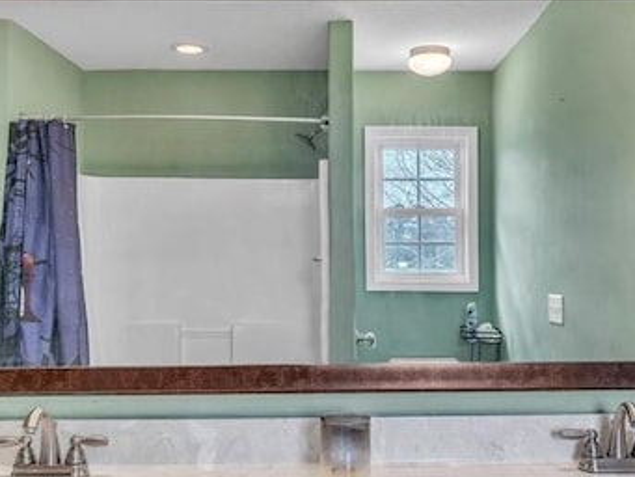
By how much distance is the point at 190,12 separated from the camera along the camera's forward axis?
1630 mm

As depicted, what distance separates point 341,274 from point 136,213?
509 millimetres

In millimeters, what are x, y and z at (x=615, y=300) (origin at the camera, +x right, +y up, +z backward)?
(716, -150, -1597)

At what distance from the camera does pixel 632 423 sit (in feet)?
4.73

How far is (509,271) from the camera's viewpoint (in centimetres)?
160

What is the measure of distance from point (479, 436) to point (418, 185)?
0.60 m

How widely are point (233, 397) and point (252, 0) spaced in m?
0.94

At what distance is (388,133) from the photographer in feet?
5.31

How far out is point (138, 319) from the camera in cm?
161

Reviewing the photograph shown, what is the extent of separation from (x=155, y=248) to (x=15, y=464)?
557 mm

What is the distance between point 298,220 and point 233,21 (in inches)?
19.7

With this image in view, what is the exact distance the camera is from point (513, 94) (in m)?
1.60

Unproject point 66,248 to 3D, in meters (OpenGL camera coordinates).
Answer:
(-0.60, -0.03, -1.64)

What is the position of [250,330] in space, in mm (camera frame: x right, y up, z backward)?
(-157, -219, -1606)

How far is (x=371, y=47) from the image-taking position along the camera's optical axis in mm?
1628

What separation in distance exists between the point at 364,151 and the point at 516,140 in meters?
0.37

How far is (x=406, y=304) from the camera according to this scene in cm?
160

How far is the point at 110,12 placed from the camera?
1631 mm
